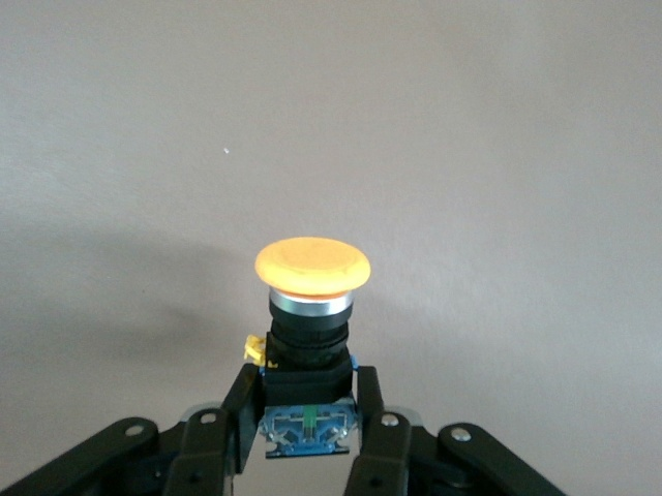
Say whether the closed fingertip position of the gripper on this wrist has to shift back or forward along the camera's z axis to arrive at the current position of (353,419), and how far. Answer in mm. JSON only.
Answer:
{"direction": "back", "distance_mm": 18}

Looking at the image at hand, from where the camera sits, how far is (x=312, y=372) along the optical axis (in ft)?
0.452

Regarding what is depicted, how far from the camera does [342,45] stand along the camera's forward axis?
0.931 ft

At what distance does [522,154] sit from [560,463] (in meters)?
0.251

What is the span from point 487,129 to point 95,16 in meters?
0.280

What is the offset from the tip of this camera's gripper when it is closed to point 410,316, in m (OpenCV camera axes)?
(0.066, -0.015, 0.129)

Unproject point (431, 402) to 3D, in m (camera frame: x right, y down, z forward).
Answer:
(0.072, 0.111, 0.296)

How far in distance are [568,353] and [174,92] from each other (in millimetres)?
356

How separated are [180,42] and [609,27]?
1.139 feet

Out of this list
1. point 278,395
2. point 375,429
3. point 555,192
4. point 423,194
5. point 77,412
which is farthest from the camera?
point 555,192

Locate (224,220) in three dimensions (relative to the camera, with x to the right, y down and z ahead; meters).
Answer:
(-0.072, -0.021, 0.264)

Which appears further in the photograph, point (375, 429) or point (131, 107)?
point (131, 107)

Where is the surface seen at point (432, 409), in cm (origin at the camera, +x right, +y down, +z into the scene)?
(7.3, 11.7, 29.6)

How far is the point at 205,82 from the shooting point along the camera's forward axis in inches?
10.31

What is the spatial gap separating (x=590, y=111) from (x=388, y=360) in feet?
0.877

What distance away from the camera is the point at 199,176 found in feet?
0.853

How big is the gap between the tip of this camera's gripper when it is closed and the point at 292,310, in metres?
0.055

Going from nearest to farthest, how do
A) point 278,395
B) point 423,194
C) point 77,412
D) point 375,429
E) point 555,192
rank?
point 375,429
point 278,395
point 77,412
point 423,194
point 555,192

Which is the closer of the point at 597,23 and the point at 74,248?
the point at 74,248

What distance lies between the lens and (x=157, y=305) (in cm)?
25.3

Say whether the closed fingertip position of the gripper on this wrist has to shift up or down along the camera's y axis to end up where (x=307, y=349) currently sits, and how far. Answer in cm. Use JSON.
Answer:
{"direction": "up", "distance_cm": 2.9}

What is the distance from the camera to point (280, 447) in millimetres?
147

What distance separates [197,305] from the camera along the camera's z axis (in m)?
0.258

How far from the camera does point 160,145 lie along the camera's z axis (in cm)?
25.5

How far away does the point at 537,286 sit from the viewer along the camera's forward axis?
12.58 inches

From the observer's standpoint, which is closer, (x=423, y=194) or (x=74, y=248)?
(x=74, y=248)

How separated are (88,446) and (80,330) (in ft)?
0.549
